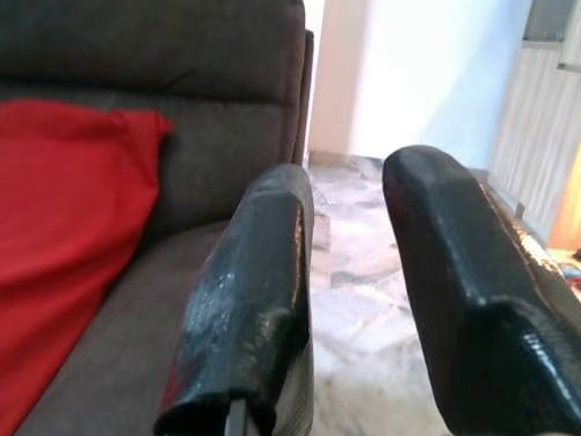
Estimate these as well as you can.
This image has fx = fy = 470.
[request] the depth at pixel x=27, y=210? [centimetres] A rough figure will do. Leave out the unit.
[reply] 59
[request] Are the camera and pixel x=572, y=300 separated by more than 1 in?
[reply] Yes
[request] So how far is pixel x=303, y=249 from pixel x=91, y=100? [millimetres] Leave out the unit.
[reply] 834
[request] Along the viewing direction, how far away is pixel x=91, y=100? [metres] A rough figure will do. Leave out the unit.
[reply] 0.79
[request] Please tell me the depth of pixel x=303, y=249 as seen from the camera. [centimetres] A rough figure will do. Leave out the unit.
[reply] 7
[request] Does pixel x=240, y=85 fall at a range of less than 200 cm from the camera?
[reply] Yes
